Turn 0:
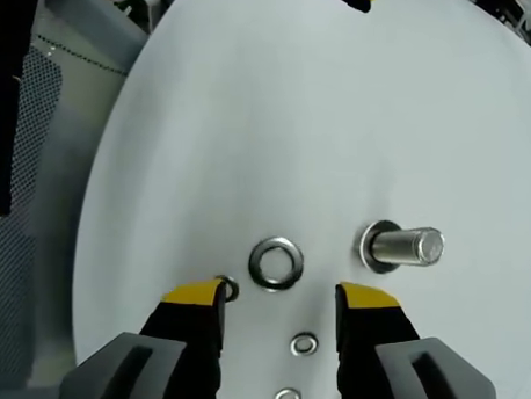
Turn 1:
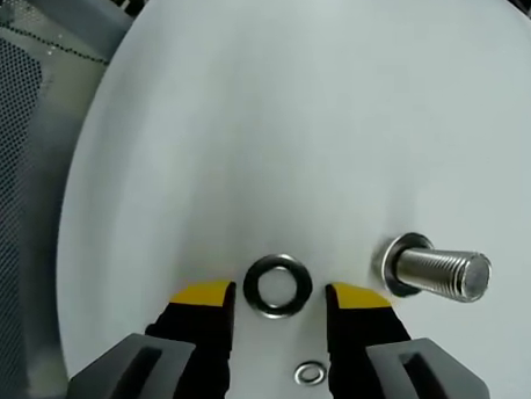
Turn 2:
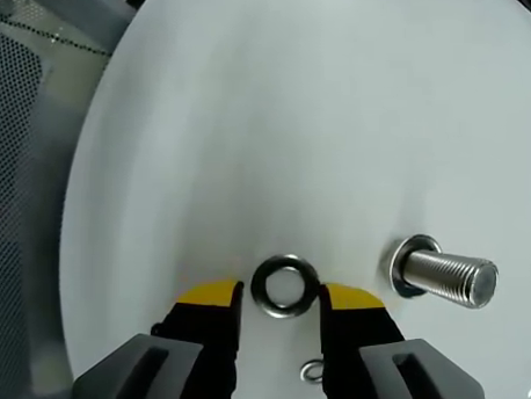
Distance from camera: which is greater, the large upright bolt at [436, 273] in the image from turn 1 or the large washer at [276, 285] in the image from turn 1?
large washer

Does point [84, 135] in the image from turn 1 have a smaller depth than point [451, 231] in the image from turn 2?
No.

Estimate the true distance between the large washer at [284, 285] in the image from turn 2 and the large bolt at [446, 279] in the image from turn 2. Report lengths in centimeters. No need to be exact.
8

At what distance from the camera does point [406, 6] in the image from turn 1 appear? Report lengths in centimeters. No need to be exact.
15

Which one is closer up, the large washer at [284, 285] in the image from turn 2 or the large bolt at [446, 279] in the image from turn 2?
large bolt

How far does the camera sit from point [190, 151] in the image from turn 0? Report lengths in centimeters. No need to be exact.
17

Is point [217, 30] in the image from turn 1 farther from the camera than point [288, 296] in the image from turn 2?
Yes.

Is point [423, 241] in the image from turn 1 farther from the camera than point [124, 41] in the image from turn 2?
No.

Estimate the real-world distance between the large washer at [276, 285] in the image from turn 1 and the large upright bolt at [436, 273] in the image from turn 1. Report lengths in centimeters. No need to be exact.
8

